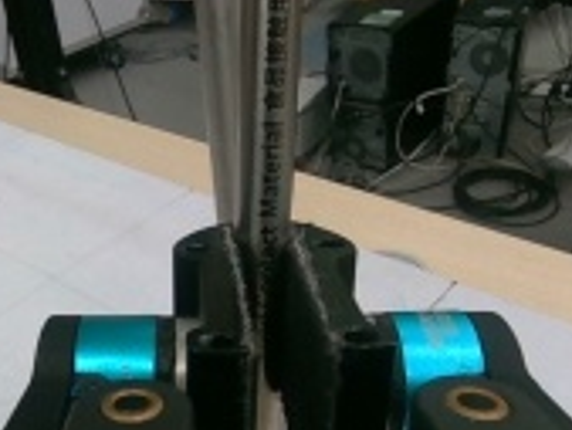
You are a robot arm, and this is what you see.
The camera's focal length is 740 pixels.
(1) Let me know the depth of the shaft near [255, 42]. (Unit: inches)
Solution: 3.6
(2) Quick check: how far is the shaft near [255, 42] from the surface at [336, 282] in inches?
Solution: 1.2
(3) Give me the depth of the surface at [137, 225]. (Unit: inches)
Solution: 19.5
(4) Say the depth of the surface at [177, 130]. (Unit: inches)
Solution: 88.3
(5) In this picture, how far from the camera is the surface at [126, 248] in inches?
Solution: 18.6
